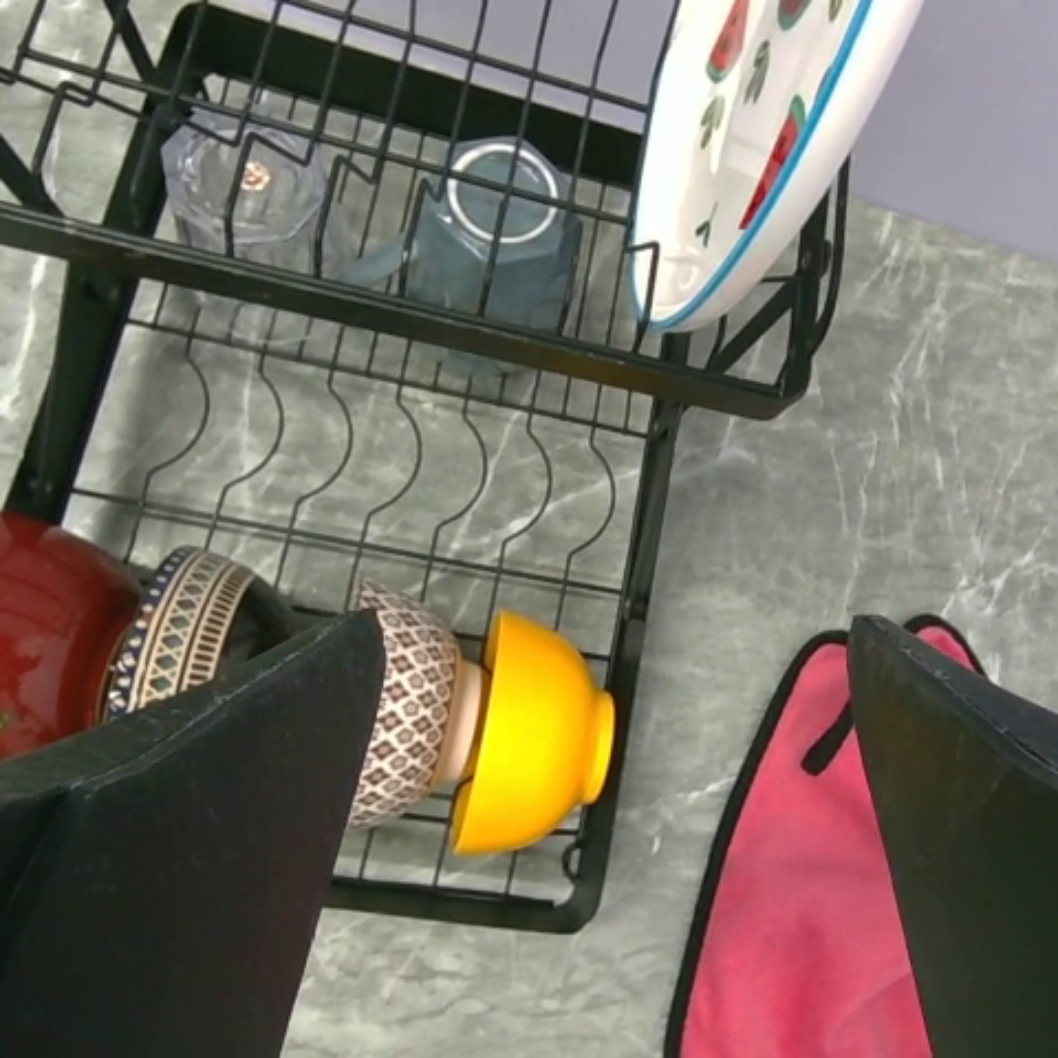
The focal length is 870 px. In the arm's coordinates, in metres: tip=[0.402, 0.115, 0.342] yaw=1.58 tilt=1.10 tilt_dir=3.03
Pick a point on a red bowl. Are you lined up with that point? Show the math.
Red bowl: at (29, 607)
Spot straight below the gripper: (509, 679)
Gap right in the picture ≈ -0.179 m
Gap up in the picture ≈ 0.023 m
Picture right, in the arm's axes = (cos(yaw), sin(yaw)) = (cos(1.58), sin(1.58)) = (-0.009, 1.000)
Picture up, in the arm's axes = (-sin(yaw), cos(yaw)) = (-1.000, -0.009)
Move = gap right × picture right + gap up × picture up = -0.179 × (-0.009, 1.000) + 0.023 × (-1.000, -0.009) = (-0.021, -0.179) m
Target = tip + move = (0.402, 0.115) + (-0.021, -0.179) = (0.381, -0.064) m
Length of the move = √((-0.021)² + (-0.179)²) = 0.180 m
Lined up (within 0.02 m)? 0.180 ≥ 0.02, so no
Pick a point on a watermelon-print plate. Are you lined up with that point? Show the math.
Watermelon-print plate: at (768, 82)
Spot straight below the gripper: (509, 679)
Gap right in the picture ≈ 0.052 m
Gap up in the picture ≈ 0.159 m
Picture right, in the arm's axes = (cos(yaw), sin(yaw)) = (cos(1.58), sin(1.58)) = (-0.009, 1.000)
Picture up, in the arm's axes = (-sin(yaw), cos(yaw)) = (-1.000, -0.009)
Move = gap right × picture right + gap up × picture up = 0.052 × (-0.009, 1.000) + 0.159 × (-1.000, -0.009) = (-0.159, 0.051) m
Target = tip + move = (0.402, 0.115) + (-0.159, 0.051) = (0.243, 0.166) m
Length of the move = √((-0.159)² + 0.051²) = 0.167 m
Lined up (within 0.02 m)? 0.167 ≥ 0.02, so no
